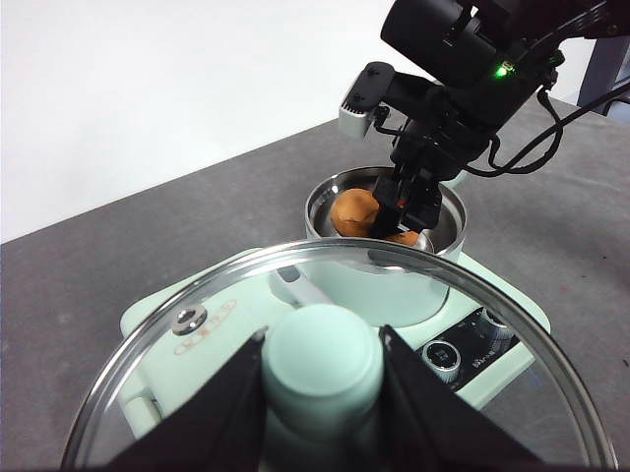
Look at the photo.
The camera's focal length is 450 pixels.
Is the potato @ (x=351, y=209) more distant from the camera than 20 cm? Reply YES or NO.
YES
depth of the pot @ (x=325, y=211)
Give it in cm. Number only.
46.4
Along the camera's optical axis, how much farther is pixel (x=132, y=99) than pixel (x=488, y=20) (cm)? Number only.
35.4
What is the depth separation between pixel (x=452, y=267) and pixel (x=513, y=248), the farther of the two (cm)? Number only.
41.3
In this picture, how far from the camera is pixel (x=602, y=153) (cm)? Number only.
76.4
Find the distance between pixel (x=211, y=357) and the camera. Give it in cm. Number only.
38.1
What distance separates pixel (x=299, y=88) from the camera (cm)? Number only.
80.7
